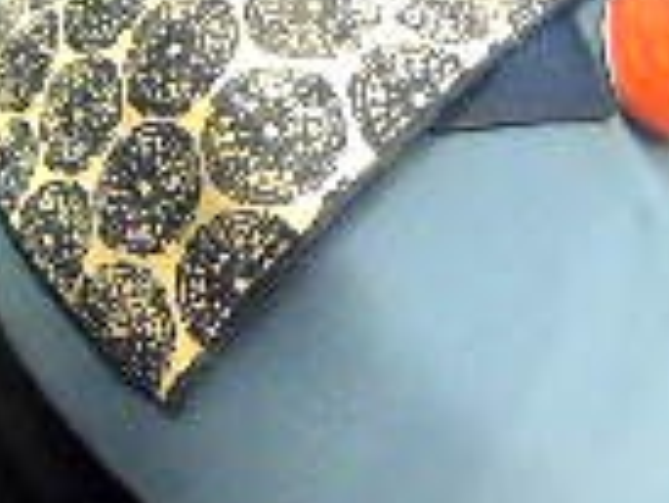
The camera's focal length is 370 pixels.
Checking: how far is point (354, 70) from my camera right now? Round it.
10 centimeters, roughly.
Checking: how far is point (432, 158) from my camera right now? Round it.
11 centimeters, roughly.
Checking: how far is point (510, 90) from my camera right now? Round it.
11 centimeters, roughly.
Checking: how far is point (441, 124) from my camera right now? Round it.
11 centimeters, roughly.
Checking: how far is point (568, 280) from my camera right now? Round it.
10 centimeters, roughly.
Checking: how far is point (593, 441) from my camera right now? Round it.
9 centimeters, roughly.
